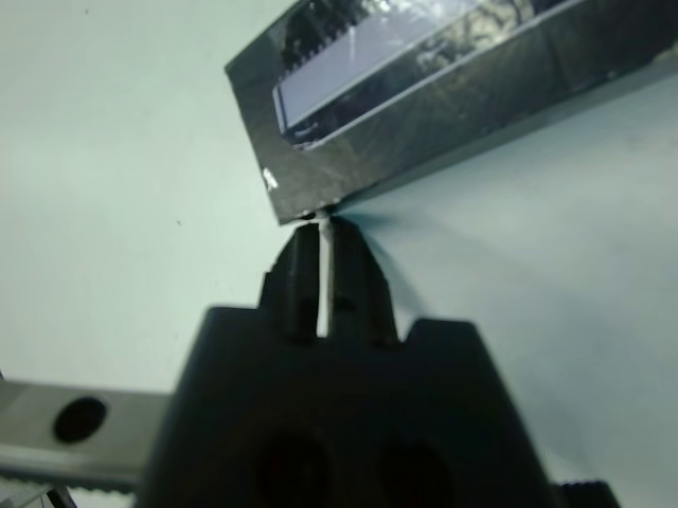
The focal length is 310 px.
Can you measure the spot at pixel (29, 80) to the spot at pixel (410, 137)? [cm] About 26.3cm.
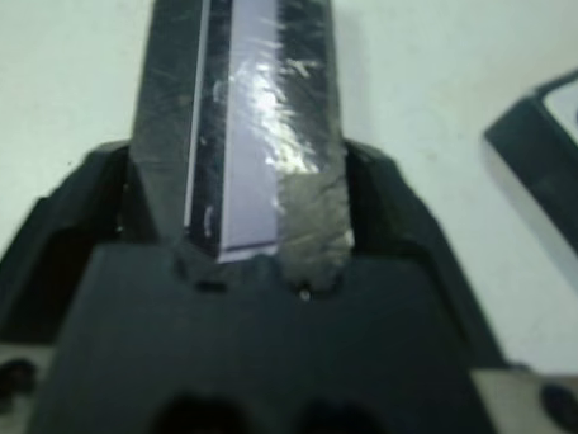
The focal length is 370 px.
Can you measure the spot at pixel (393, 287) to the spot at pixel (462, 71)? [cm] About 10.6cm.
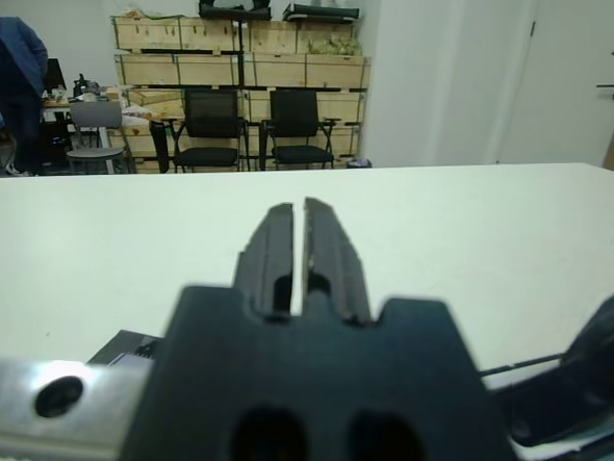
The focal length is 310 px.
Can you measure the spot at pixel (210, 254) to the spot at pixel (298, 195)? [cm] About 20.3cm.
